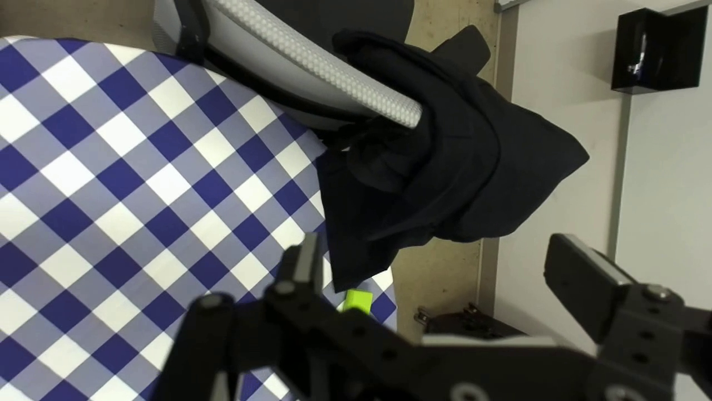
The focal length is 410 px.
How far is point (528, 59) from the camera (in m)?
1.546
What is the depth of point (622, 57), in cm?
110.7
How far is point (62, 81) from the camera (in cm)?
52.1
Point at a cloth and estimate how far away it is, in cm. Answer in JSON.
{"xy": [448, 180], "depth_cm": 32.4}
